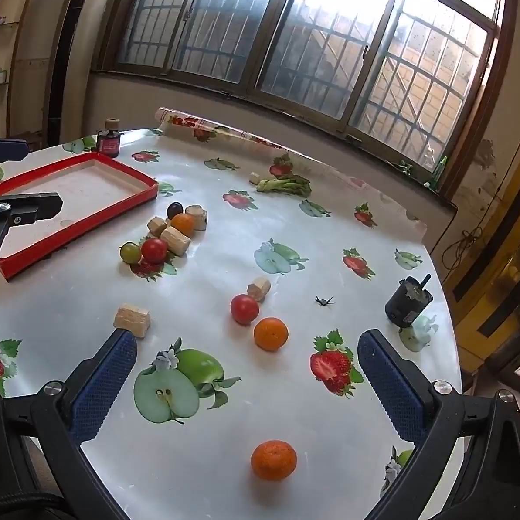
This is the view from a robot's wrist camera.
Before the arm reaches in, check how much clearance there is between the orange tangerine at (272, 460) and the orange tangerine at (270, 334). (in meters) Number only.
0.104
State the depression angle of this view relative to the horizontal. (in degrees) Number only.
36
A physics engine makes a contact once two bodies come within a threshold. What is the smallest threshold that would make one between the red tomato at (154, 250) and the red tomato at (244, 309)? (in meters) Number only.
0.102
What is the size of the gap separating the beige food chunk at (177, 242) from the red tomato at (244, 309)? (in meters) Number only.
0.099
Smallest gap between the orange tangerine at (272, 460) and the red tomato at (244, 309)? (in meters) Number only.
0.136
